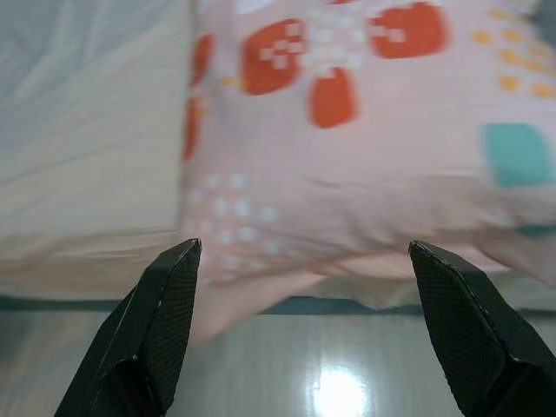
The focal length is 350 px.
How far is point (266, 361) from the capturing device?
0.72 meters

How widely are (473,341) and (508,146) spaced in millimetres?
226

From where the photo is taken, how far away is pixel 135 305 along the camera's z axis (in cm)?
7.6

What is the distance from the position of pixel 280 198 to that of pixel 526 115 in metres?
0.19

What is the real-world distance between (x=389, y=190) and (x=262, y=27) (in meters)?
0.20

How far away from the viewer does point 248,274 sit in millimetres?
325

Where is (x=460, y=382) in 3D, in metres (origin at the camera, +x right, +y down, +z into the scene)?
(0.043, 0.041, 0.082)

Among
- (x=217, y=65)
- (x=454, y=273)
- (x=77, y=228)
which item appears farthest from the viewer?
(x=77, y=228)

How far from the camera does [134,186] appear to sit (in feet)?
1.45

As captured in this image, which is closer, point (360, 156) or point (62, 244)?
point (360, 156)

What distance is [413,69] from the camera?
277mm

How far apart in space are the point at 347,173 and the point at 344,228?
1.89 inches

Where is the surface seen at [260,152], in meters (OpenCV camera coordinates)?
(-0.014, -0.042, 0.281)

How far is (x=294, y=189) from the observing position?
0.896ft

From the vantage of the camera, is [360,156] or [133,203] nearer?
[360,156]

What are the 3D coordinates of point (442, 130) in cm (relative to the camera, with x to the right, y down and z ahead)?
(12.2, -5.5, 26.0)

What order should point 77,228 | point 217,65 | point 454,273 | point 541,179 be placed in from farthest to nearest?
point 77,228 > point 217,65 > point 541,179 > point 454,273

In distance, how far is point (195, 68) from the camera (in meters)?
0.35

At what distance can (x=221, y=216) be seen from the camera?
0.28m

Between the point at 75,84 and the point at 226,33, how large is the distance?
0.33 meters

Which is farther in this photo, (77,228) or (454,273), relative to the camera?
(77,228)

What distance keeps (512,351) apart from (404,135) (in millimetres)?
220

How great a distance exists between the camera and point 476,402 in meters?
0.08
